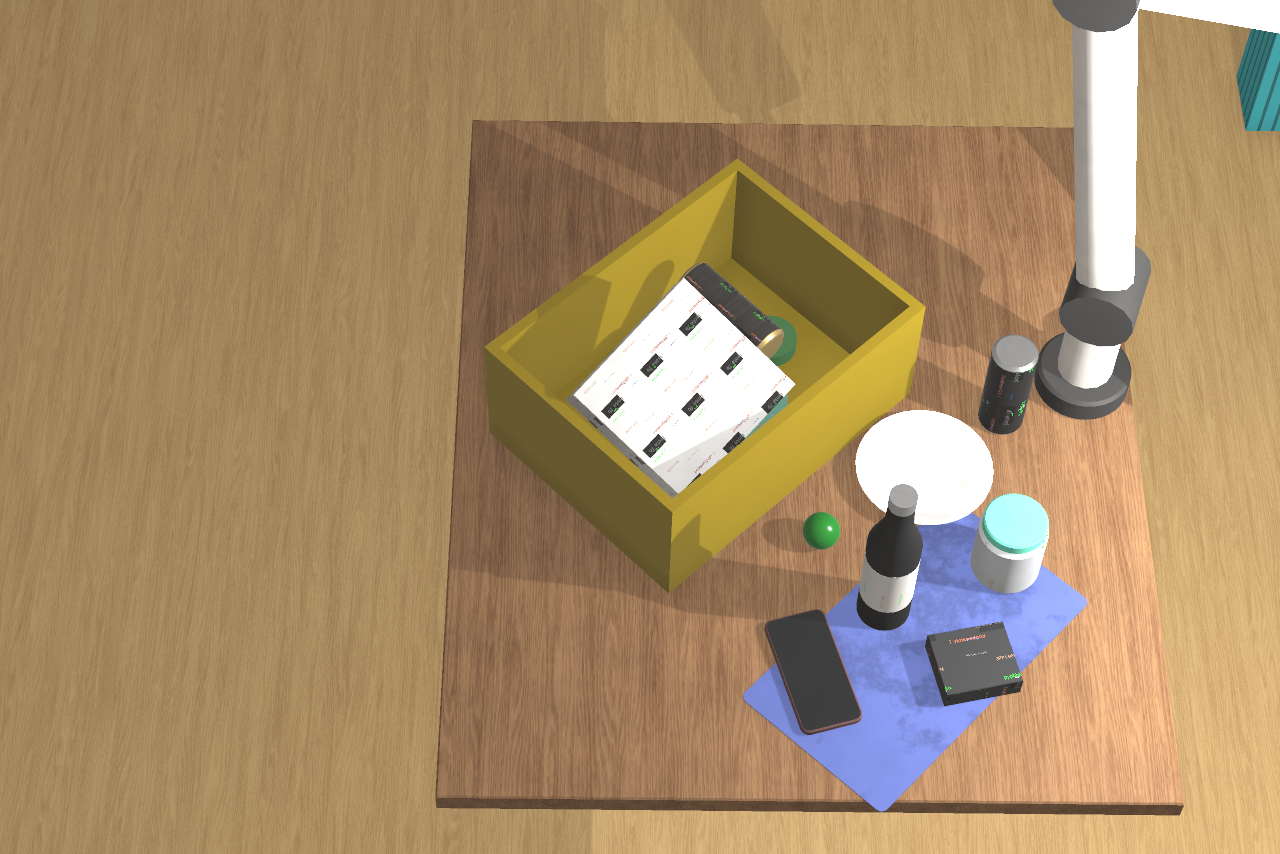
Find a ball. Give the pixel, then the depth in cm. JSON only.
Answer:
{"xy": [821, 530], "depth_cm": 282.9}

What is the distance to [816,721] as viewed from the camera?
8.948ft

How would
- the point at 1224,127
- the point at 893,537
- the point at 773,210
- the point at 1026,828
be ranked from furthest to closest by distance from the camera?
the point at 1224,127 > the point at 1026,828 > the point at 773,210 > the point at 893,537

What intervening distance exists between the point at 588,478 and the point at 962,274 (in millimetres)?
587

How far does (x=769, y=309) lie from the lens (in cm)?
304.8

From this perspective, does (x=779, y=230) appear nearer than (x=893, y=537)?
No

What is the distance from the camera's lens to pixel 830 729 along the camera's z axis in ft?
8.951

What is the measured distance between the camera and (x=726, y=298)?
290.9 centimetres

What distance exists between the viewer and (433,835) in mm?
3681

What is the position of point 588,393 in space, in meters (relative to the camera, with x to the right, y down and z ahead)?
(-0.056, -0.037, 2.755)

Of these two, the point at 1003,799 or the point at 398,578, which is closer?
the point at 1003,799

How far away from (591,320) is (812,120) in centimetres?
164.0

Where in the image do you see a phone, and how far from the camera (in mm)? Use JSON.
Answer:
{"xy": [813, 672], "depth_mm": 2761}

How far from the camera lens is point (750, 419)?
9.102ft

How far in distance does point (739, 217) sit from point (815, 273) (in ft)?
0.412

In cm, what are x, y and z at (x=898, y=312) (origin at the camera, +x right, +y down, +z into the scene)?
(29.5, -13.1, 287.1)

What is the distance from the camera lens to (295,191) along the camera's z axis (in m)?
4.360

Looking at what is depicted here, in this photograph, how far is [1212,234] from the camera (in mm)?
4335

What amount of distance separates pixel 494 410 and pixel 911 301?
492mm
